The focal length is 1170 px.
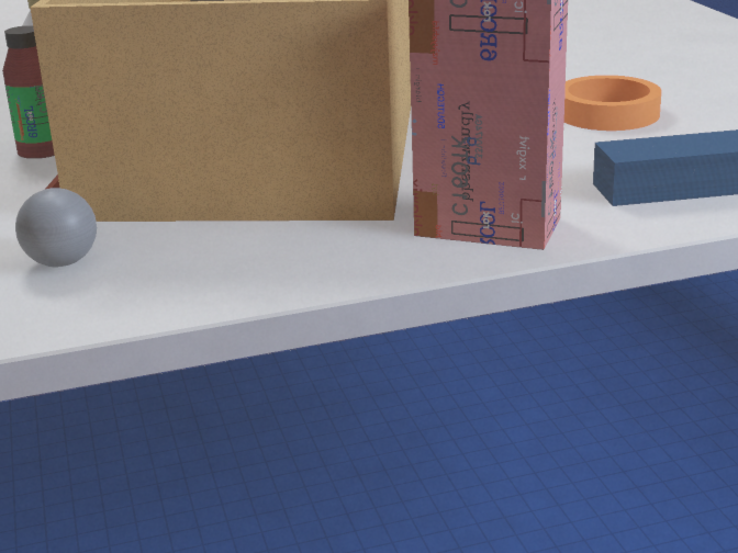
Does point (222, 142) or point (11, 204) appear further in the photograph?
point (11, 204)

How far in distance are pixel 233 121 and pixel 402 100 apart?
0.632 ft

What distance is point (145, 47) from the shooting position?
2.827ft

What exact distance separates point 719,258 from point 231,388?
117.6 cm

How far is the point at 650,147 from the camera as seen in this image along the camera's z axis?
92.6 centimetres

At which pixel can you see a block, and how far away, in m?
(683, 167), 0.909 m

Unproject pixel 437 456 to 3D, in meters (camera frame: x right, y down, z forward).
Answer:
(0.101, 0.265, 1.720)

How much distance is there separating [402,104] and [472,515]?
0.75 m

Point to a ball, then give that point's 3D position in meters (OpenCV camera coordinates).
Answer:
[55, 227], at (-0.218, -0.034, 0.819)

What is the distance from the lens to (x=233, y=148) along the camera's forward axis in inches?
35.08

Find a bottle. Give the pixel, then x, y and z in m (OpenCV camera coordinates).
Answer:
[26,94], at (-0.302, -0.161, 1.039)

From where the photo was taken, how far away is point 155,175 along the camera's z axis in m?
0.91

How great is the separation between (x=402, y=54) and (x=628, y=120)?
0.22m

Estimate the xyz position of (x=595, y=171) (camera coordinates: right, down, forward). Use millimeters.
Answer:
(183, -85, 947)

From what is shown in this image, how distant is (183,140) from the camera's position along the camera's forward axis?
35.10 inches

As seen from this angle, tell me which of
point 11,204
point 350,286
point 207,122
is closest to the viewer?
point 350,286

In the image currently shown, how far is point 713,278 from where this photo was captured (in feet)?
7.24

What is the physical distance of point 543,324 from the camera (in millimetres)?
2072

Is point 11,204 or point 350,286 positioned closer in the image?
point 350,286

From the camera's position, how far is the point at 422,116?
0.83 m
